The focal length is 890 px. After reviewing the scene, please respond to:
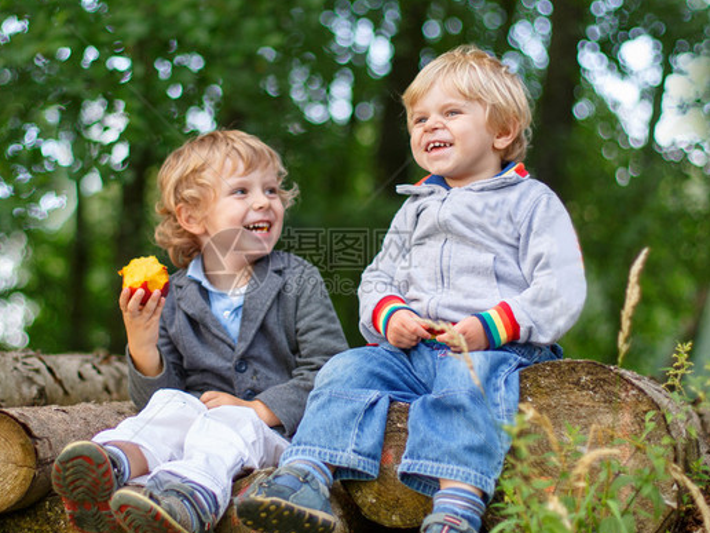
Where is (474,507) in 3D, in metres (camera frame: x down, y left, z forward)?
(0.61, -0.30, 2.27)

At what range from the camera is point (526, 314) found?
2.53 m

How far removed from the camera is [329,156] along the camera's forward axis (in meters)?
9.19

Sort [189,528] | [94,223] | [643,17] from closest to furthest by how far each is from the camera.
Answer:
[189,528] → [643,17] → [94,223]

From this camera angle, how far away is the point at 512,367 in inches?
98.2

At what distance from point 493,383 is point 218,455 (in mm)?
796

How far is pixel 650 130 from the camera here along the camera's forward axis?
33.1ft

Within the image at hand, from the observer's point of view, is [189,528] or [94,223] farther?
[94,223]

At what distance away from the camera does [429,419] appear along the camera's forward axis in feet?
7.93

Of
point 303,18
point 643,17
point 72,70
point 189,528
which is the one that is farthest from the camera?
point 643,17

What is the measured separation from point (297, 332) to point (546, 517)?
144 cm

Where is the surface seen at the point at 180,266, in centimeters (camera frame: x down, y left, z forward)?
(0, 69, 349)

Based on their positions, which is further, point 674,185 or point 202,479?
point 674,185

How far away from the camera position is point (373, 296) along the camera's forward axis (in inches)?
111

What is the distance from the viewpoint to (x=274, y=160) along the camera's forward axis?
11.0 ft

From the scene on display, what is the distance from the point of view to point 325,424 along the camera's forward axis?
246cm

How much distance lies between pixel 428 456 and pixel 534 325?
1.61ft

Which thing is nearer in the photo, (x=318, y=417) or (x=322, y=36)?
(x=318, y=417)

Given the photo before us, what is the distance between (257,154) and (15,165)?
3059mm

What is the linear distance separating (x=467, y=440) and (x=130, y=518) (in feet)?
2.87

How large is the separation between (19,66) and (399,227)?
3.64 m

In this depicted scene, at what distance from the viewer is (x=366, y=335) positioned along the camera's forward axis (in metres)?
2.87

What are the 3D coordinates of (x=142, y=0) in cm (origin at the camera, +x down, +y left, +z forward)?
(-164, 131, 544)
